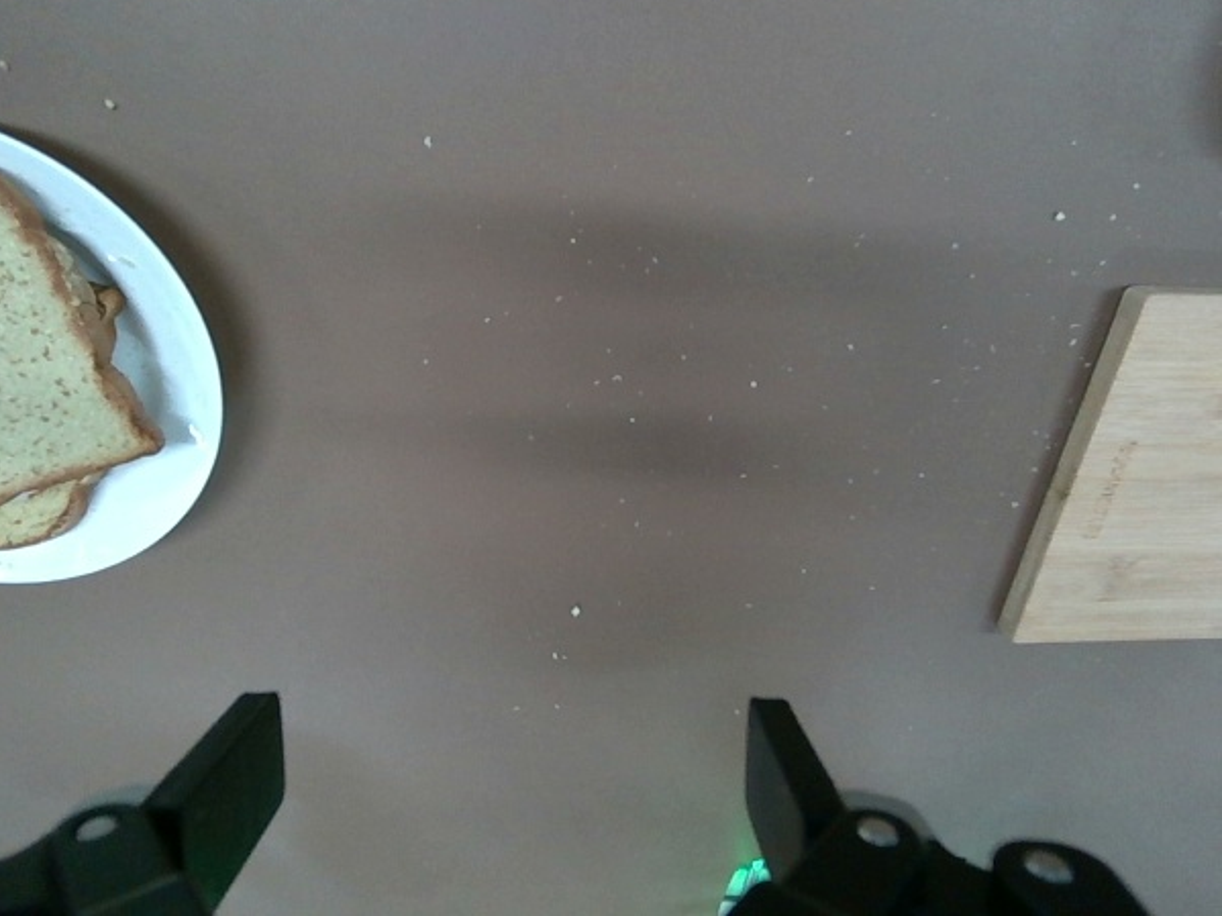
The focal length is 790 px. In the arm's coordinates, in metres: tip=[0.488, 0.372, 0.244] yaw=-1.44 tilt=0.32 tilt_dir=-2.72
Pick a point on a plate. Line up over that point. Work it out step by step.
Plate: pixel (145, 496)
Spot straight below the gripper: (497, 342)
Error right in the image ≈ -0.170 m
Error up in the image ≈ -0.057 m
Image right, in the arm's axes = (cos(yaw), sin(yaw)) = (cos(-1.44), sin(-1.44)) = (0.130, -0.991)
Image up, in the arm's axes = (-sin(yaw), cos(yaw)) = (0.991, 0.130)
Move = error right · image right + error up · image up = -0.170 · (0.130, -0.991) + (-0.057) · (0.991, 0.130) = (-0.079, 0.161) m
New position = tip + move = (0.488, 0.372) + (-0.079, 0.161) = (0.409, 0.533) m
Distance to move = √((-0.079)² + 0.161²) = 0.179 m
Lined up to begin with (within 0.02 m)? 0.179 ≥ 0.02, so no
